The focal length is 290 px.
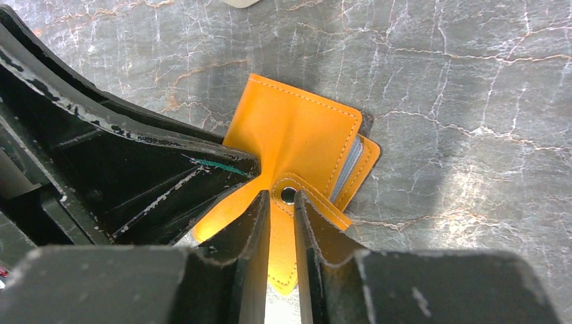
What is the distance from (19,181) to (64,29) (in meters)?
0.24

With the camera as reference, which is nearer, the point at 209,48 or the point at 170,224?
the point at 170,224

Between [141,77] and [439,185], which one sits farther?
[141,77]

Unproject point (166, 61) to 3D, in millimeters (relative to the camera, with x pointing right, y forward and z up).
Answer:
(-84, 208, 73)

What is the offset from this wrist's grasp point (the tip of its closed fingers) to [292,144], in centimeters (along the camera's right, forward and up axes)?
(0.6, 0.5, 2.7)

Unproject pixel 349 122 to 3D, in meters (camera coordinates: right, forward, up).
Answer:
(0.032, 0.143, 0.020)

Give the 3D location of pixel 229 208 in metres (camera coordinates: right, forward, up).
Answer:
(-0.033, 0.173, -0.027)

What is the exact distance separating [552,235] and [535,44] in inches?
3.13

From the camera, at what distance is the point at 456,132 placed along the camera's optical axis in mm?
133

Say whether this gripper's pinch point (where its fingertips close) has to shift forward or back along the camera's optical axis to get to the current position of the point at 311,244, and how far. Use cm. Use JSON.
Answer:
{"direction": "back", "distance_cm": 6.9}

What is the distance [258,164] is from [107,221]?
76mm

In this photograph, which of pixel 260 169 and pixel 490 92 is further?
pixel 260 169

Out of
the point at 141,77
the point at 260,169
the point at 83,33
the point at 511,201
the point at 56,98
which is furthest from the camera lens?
the point at 83,33

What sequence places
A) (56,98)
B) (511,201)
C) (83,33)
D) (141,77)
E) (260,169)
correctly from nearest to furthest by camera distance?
(56,98) → (511,201) → (260,169) → (141,77) → (83,33)

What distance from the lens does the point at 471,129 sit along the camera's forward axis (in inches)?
5.15

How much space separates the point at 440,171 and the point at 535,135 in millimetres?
39

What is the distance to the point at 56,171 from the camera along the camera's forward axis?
9.2 cm

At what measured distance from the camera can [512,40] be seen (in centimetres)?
12.2

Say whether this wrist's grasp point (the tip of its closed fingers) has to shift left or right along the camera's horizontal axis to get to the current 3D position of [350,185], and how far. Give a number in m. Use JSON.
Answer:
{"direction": "right", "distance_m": 0.036}

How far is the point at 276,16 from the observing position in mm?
169

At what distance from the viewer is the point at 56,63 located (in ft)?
0.37

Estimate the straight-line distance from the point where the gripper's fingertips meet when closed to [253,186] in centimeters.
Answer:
2.3

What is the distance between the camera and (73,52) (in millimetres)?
256

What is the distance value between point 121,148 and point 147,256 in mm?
91

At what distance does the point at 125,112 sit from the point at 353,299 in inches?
5.12

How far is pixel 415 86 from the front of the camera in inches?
5.50

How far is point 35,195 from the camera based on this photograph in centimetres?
9.3
